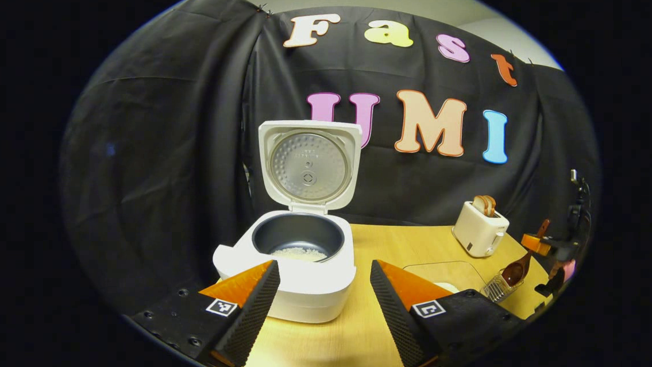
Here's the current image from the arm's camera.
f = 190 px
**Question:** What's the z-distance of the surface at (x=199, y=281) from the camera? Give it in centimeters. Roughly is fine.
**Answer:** roughly 53 centimeters

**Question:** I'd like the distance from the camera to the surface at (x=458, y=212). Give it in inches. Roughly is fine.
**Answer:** roughly 27 inches

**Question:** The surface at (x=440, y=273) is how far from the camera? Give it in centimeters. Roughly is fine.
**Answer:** roughly 37 centimeters

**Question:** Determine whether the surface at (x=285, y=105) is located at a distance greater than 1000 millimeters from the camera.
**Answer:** no

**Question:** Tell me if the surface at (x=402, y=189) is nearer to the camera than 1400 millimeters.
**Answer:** yes

